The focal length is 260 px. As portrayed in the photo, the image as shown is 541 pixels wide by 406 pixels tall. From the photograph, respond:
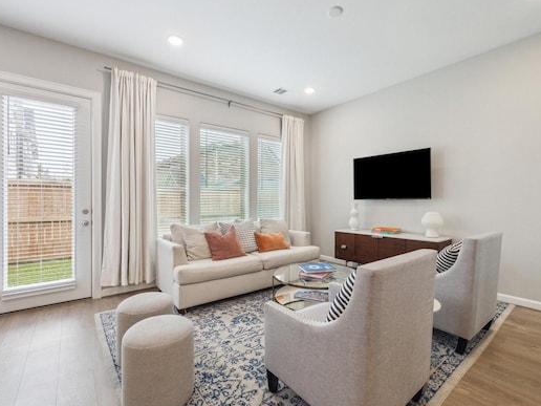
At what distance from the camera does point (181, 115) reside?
3713mm

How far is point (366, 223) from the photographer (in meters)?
4.24

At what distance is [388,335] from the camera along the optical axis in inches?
41.1

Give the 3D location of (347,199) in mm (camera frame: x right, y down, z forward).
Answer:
(1356, -56, 4519)

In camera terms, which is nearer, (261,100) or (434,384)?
(434,384)

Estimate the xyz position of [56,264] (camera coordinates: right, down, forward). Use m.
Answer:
(-2.31, 0.67, 2.90)

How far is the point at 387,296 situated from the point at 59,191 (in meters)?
3.38

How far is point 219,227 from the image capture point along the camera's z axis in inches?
141

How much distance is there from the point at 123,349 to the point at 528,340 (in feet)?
9.77

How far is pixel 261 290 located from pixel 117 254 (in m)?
1.76

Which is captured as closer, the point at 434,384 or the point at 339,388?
the point at 339,388

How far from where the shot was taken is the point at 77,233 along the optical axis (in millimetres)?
2995

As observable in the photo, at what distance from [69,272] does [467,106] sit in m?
5.03

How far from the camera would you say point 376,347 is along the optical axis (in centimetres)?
100

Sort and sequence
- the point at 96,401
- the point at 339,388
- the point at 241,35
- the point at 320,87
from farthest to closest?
the point at 320,87
the point at 241,35
the point at 96,401
the point at 339,388

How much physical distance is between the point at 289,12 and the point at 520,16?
7.05 feet

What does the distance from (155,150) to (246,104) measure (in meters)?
1.70

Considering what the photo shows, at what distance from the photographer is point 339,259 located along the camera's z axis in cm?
433

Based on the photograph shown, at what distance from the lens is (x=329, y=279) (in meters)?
2.38

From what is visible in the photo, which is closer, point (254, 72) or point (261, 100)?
point (254, 72)

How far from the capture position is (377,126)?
405cm

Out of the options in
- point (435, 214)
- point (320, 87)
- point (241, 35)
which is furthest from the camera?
point (320, 87)

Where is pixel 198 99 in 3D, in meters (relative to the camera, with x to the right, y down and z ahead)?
(-1.05, -1.52, 3.86)
